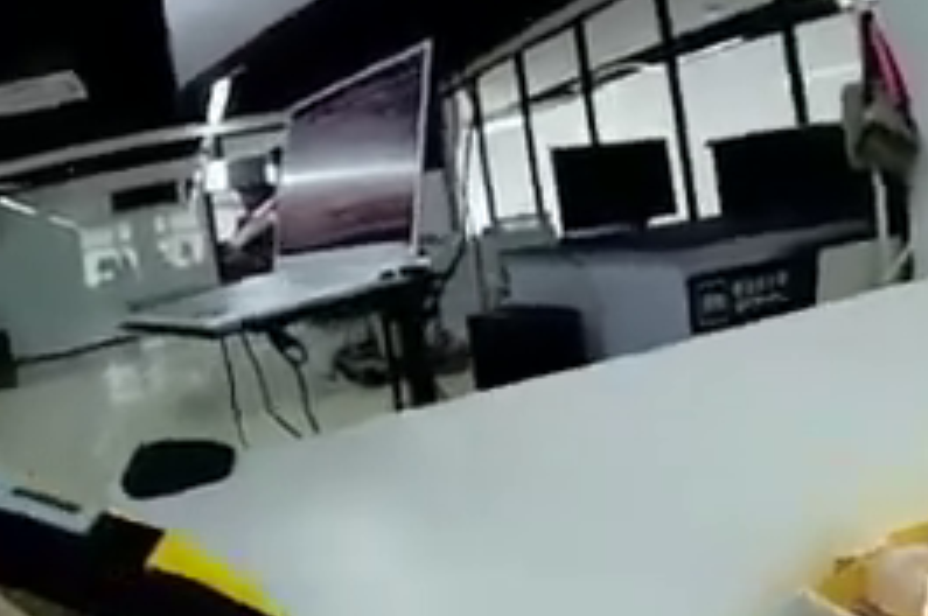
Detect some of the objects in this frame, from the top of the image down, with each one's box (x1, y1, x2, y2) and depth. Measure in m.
laptop: [126, 42, 431, 336]; 0.867 m
black computer monitor: [277, 42, 431, 256]; 0.867 m
black computer monitor: [711, 122, 875, 224]; 3.348 m
black computer monitor: [550, 140, 676, 234]; 3.017 m
gray desk: [504, 220, 875, 360]; 2.375 m

